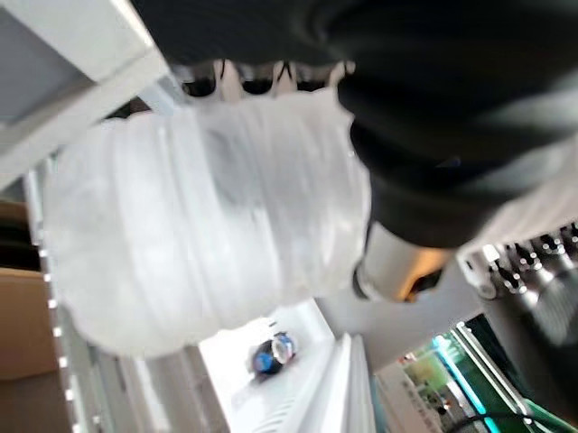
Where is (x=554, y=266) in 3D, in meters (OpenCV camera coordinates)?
(0.141, 0.018, 0.154)

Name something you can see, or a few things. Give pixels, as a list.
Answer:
- bottle (200,244)

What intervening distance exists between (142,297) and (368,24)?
0.10 m

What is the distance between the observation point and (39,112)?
18.2cm

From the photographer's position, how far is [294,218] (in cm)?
10.8

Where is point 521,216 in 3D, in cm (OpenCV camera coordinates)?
(8.3, -0.6, 10.4)

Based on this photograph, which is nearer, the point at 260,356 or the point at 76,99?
the point at 76,99

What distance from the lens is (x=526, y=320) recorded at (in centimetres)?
15.3

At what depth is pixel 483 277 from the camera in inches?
6.46

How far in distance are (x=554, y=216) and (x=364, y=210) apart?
69 mm

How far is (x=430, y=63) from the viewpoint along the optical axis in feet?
0.16

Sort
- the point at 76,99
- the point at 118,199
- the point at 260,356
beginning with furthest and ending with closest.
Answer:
the point at 260,356 → the point at 76,99 → the point at 118,199

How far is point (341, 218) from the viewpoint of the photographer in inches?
4.33

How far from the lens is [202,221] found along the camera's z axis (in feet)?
0.33

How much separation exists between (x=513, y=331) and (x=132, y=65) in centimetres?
27.2

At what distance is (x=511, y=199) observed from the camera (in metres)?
0.06

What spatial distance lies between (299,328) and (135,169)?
53.5cm

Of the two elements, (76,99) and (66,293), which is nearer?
(66,293)
